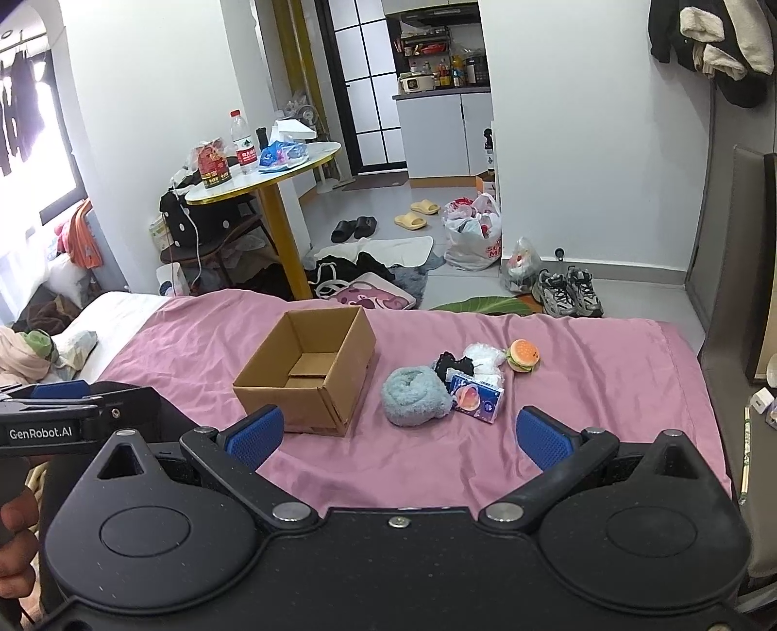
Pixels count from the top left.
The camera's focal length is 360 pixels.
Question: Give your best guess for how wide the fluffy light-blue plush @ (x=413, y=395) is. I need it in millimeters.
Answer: Roughly 88 mm.

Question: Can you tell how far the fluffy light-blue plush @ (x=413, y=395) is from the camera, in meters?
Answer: Roughly 0.471 m.

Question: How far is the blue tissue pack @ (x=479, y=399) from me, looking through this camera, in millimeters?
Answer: Roughly 481 mm.

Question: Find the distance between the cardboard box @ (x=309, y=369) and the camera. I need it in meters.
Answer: Roughly 0.631 m.

